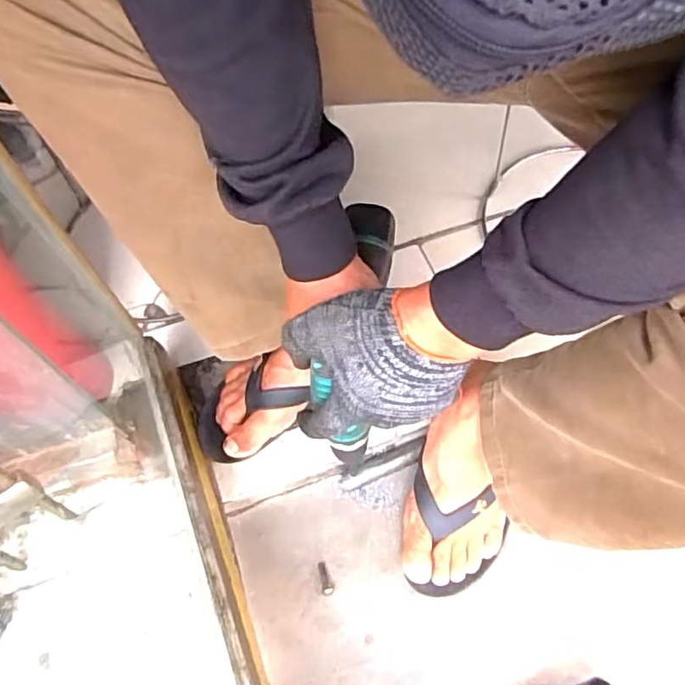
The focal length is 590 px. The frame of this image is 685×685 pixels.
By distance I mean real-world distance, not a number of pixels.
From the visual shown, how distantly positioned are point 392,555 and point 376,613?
6.4cm

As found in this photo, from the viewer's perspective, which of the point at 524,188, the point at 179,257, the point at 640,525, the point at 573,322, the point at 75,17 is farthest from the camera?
the point at 524,188

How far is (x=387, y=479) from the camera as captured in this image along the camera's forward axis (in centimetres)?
66.7

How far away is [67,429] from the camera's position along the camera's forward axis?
62.3 centimetres

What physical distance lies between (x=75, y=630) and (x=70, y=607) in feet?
0.082

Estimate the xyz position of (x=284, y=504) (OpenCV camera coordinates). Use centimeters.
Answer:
(-6.5, 19.1, 66.7)

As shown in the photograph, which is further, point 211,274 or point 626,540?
point 211,274

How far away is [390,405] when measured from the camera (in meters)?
0.425

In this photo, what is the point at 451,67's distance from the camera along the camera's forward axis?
0.187 meters

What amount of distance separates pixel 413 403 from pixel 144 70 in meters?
0.287

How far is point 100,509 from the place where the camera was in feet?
2.187

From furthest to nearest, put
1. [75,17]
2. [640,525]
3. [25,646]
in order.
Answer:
[25,646], [75,17], [640,525]

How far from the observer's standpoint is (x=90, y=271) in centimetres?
58.1

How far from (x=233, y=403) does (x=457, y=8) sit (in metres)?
0.545

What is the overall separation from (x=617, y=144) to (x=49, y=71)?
0.349 meters

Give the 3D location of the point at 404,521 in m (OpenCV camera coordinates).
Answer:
(0.068, 0.194, 0.606)

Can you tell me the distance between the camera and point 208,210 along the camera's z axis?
53.1 centimetres

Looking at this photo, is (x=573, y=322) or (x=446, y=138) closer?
(x=573, y=322)

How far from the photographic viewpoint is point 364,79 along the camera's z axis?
18.88 inches

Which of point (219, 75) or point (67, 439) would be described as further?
point (67, 439)

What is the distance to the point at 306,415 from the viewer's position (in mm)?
486

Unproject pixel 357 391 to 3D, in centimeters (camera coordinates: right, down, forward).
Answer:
(1.3, 3.7, 41.5)

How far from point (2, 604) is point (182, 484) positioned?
263 millimetres
